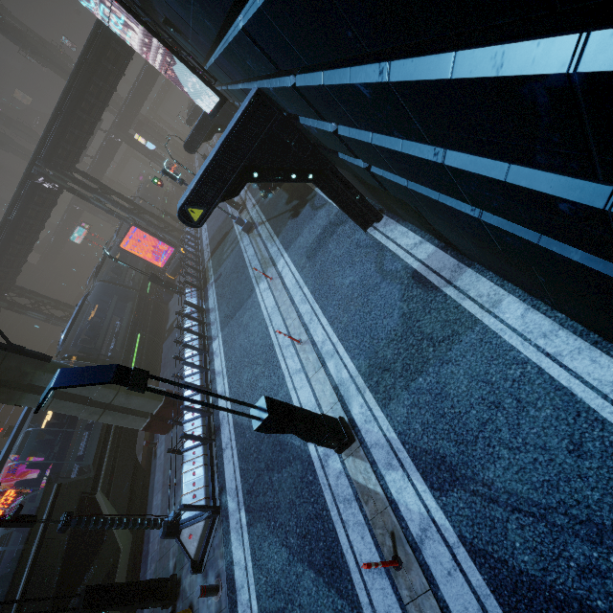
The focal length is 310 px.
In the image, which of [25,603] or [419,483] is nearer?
[419,483]

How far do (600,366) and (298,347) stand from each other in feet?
23.2

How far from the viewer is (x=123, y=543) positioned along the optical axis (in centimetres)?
1134

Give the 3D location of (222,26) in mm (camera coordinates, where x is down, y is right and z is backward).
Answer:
(-6106, -1826, -6680)

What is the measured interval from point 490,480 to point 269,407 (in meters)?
3.82

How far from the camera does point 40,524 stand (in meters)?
10.3

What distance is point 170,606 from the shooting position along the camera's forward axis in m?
9.00

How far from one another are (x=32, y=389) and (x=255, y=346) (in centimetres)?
812

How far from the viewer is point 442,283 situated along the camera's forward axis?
706cm

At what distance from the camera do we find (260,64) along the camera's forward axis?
16.6 ft

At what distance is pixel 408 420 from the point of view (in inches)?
246

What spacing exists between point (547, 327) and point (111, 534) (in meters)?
15.2

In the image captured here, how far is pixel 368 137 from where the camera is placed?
4184 millimetres

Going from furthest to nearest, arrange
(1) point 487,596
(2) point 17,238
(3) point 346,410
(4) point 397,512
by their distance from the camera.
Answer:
(2) point 17,238 → (3) point 346,410 → (4) point 397,512 → (1) point 487,596

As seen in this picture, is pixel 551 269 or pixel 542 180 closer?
pixel 542 180

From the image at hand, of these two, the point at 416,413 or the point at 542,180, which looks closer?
the point at 542,180

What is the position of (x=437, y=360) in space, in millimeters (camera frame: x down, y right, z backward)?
(1121, 2709, -6352)

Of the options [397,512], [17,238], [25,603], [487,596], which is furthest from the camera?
[17,238]

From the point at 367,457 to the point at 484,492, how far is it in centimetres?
230

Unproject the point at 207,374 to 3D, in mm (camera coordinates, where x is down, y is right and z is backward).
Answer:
(3071, -4445, -13742)

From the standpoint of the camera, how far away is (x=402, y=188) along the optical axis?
194 inches

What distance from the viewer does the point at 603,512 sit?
12.8ft

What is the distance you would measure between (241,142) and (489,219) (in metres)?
6.10
